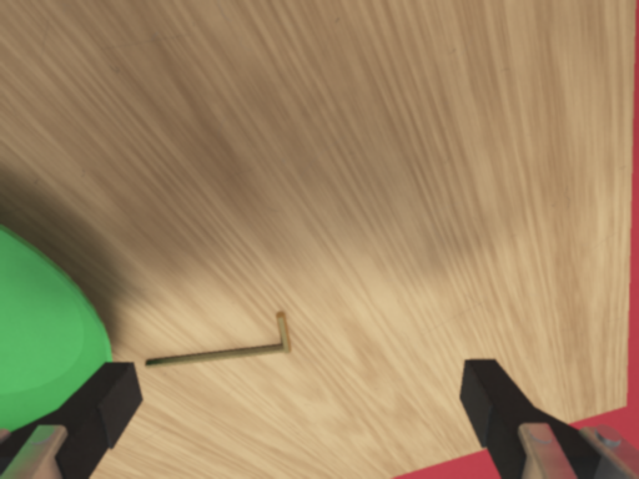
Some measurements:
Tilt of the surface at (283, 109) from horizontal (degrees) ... 0
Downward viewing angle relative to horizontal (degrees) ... 54
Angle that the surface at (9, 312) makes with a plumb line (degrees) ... 90
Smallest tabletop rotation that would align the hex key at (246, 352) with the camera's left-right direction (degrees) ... 4
